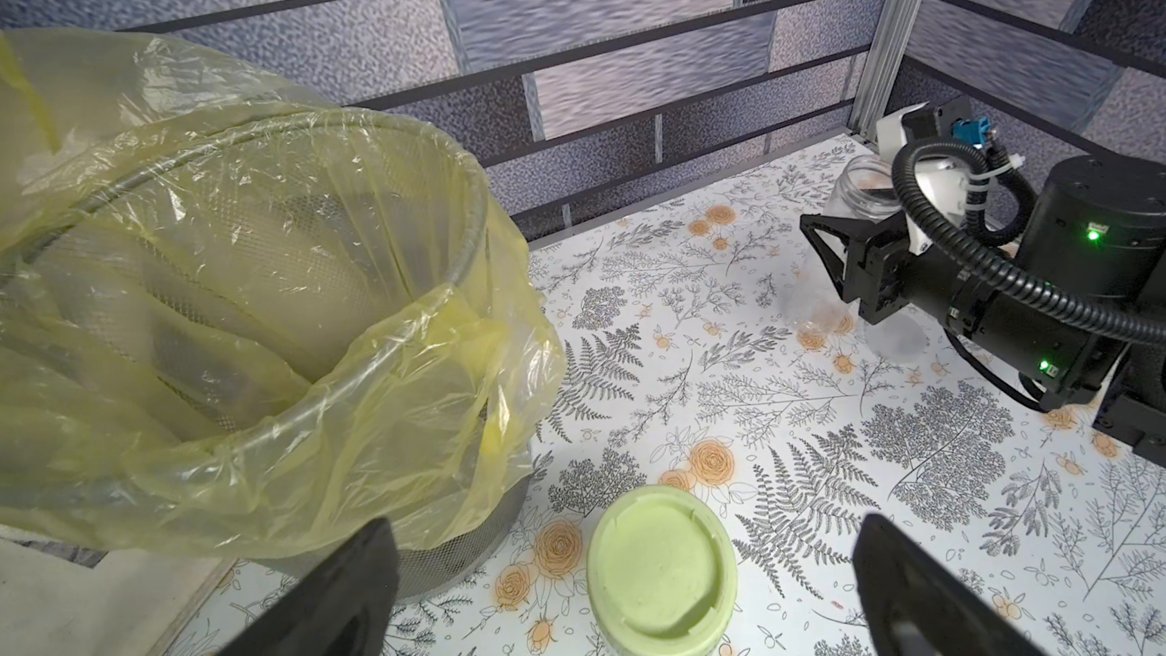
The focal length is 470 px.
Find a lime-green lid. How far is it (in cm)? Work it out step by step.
Pixel: (661, 563)
Opposite edges: (588, 578), (736, 578)
Size in the image = 736 - 588 = 148 px
Physical size: about 7.7 cm
Depth = focal length * physical size / size in the image = 470 * 7.7 / 148 = 24.5 cm
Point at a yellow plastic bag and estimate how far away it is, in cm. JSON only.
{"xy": [255, 353], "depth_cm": 31.7}
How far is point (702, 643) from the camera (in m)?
0.222
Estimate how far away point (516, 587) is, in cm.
36.1
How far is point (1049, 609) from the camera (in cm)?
33.8
